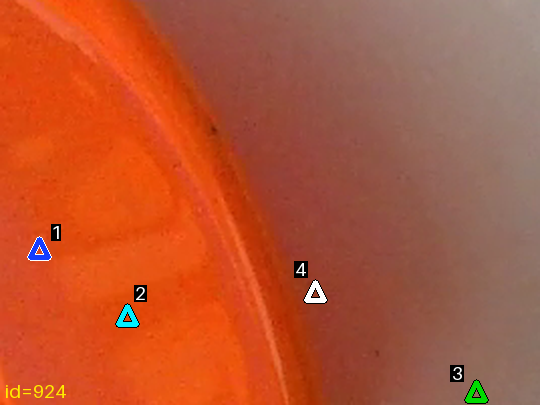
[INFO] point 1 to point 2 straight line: 2.7 cm.
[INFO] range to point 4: 12.9 cm.
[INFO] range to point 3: 11.2 cm.
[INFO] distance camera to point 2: 14.3 cm.
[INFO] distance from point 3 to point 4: 3.1 cm.
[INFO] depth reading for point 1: 15.8 cm.
